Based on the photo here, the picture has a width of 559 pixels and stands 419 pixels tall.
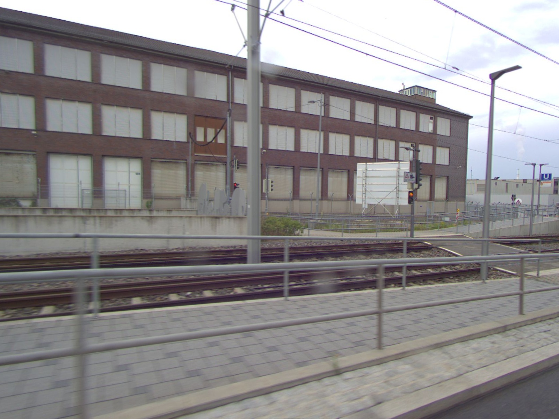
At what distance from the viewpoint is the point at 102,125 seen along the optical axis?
105 ft

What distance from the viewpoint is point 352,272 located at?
8682 mm

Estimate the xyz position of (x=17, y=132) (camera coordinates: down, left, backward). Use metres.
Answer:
(-6.07, 21.37, -29.33)

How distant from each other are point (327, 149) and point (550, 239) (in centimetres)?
2737

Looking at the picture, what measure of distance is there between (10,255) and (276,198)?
3088 centimetres

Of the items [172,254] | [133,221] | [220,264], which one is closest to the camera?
[220,264]

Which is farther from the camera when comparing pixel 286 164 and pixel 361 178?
pixel 286 164

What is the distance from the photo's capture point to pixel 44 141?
30144 millimetres

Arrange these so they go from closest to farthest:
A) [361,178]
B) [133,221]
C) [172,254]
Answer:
[172,254] → [133,221] → [361,178]

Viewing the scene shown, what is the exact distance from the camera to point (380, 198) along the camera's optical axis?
2523 centimetres

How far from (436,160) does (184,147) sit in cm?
3840

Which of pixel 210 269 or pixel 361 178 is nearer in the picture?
pixel 210 269

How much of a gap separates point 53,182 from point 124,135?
7.08 metres

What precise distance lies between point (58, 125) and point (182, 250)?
2661cm

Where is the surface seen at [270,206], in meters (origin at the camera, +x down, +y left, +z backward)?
(-0.28, 1.04, -39.70)

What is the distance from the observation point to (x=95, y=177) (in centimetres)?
3177

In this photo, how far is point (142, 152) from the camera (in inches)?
1313

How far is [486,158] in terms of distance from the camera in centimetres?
754

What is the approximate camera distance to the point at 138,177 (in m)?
33.6

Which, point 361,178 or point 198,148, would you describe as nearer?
point 361,178

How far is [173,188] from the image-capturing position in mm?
34964

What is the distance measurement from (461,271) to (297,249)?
217 inches

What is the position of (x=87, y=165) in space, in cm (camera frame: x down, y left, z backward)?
(-381, 1717, -3178)
